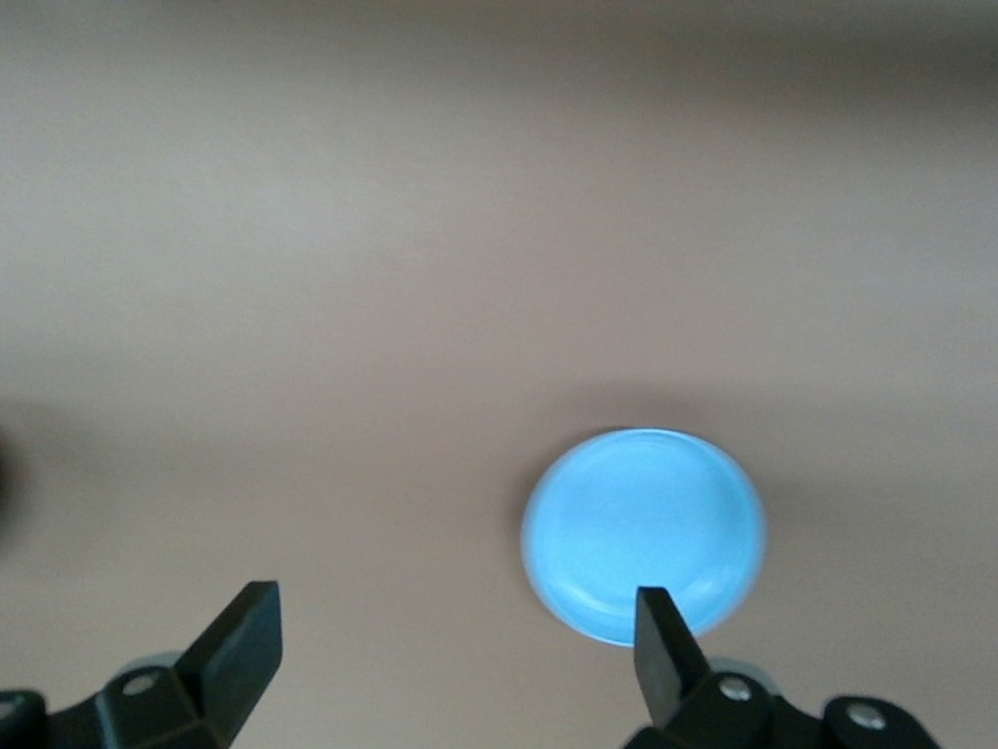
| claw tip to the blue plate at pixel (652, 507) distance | 15.9 inches |
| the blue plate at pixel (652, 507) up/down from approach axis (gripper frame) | 3.9 inches down |
